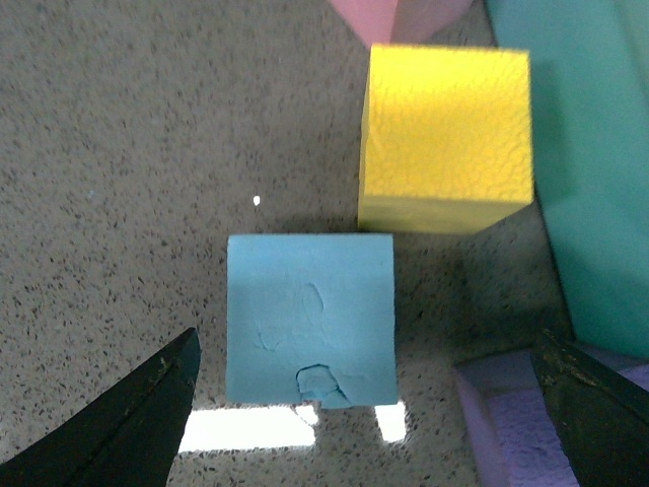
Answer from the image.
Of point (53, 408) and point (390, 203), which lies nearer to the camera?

point (390, 203)

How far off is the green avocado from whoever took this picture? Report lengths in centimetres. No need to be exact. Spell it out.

not found

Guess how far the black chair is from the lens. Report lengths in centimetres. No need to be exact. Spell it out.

no black chair visible

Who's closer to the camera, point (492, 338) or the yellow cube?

the yellow cube

